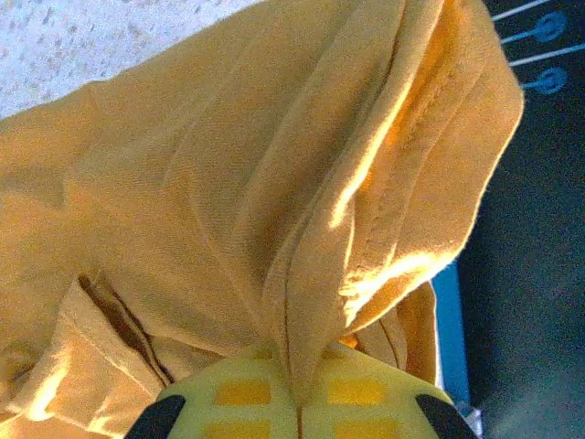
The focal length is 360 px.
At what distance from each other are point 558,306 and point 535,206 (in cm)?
9.1

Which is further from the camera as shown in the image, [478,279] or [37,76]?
[478,279]

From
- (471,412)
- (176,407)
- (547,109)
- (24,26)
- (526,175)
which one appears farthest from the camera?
(471,412)

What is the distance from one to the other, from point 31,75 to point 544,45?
33.1 centimetres

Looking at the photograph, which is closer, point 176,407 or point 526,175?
point 176,407

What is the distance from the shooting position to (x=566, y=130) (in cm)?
26.1

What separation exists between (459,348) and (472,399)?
7.8cm

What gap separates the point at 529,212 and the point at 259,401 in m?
0.319

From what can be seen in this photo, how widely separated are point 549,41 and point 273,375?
1.004ft

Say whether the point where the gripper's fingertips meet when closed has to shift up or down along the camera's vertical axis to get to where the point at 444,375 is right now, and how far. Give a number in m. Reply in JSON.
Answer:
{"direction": "down", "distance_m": 0.141}

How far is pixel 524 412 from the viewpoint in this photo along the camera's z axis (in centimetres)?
37.3

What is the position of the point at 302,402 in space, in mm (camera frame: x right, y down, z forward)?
(1, 32, 64)

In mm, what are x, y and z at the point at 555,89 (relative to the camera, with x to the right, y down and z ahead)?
(191, -98, 259)

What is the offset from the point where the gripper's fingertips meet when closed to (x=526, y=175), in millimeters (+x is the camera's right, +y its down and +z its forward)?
(192, -75, 202)

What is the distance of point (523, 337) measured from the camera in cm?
34.5

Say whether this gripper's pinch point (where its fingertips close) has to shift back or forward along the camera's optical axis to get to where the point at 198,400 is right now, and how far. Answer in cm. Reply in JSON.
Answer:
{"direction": "back", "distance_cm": 3.1}

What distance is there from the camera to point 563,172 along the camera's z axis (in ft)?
0.889

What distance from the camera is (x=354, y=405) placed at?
6.0 centimetres

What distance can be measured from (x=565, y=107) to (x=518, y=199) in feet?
0.265

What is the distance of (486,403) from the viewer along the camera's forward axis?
1.360 ft

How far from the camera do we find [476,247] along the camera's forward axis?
35.7 cm

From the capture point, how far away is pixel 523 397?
0.368 meters

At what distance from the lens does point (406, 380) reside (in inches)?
2.66

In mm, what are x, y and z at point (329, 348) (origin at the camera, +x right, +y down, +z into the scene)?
(8, 29, 82)

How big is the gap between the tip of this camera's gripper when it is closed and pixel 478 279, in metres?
0.335

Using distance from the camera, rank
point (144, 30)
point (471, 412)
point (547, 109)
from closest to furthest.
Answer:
point (144, 30) → point (547, 109) → point (471, 412)

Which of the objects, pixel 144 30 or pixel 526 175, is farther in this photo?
pixel 526 175
